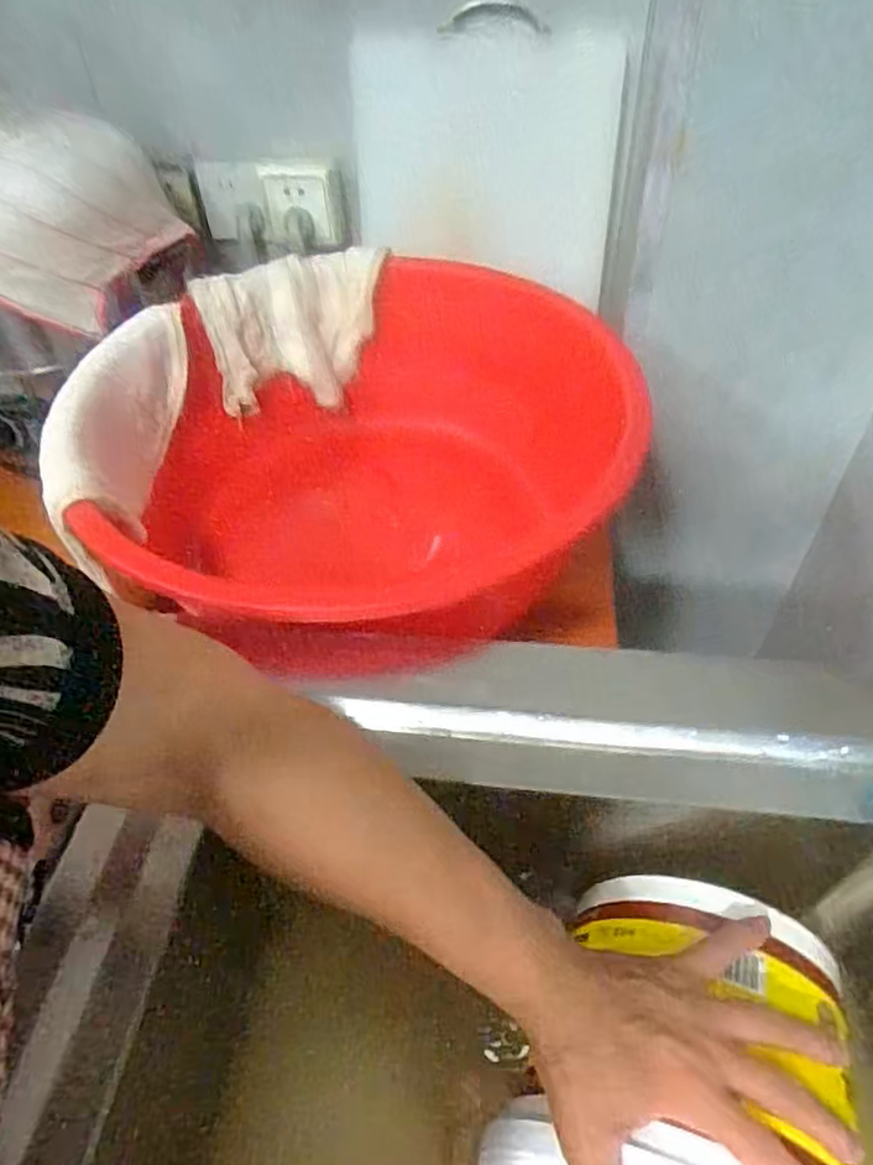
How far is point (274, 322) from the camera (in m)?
0.662
